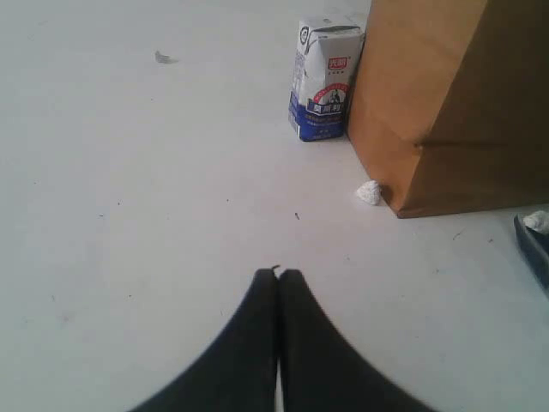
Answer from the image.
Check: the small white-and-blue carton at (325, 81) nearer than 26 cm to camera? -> no
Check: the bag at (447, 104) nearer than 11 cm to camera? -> no
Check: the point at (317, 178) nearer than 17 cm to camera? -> no
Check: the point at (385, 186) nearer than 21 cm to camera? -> no
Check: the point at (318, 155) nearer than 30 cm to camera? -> no
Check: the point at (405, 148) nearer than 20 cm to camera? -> no
